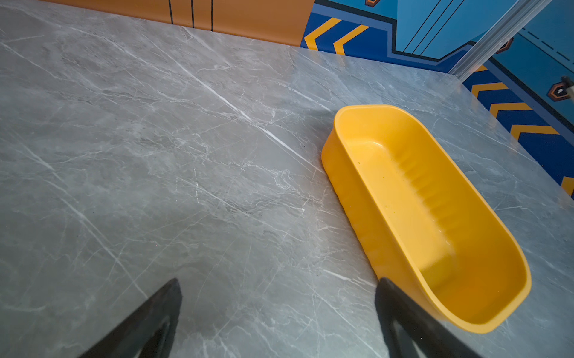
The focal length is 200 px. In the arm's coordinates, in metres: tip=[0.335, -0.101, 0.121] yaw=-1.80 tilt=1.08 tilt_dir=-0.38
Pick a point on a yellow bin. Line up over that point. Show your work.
Yellow bin: at (437, 242)
Going straight down, the gripper lands at: (247, 307)
Error right in the image ≈ 0.260 m
Error up in the image ≈ 0.072 m
Image right, in the arm's axes = (cos(yaw), sin(yaw)) = (cos(-1.80), sin(-1.80)) = (-0.227, -0.974)
Image up, in the arm's axes = (-sin(yaw), cos(yaw)) = (0.974, -0.227)
Move = error right × image right + error up × image up = 0.260 × (-0.227, -0.974) + 0.072 × (0.974, -0.227) = (0.011, -0.270) m
Target = tip + move = (0.335, -0.101) + (0.011, -0.270) = (0.346, -0.371) m
Length of the move = √(0.011² + (-0.270)²) = 0.270 m
Lined up before the move (within 0.02 m)? 0.270 ≥ 0.02, so no
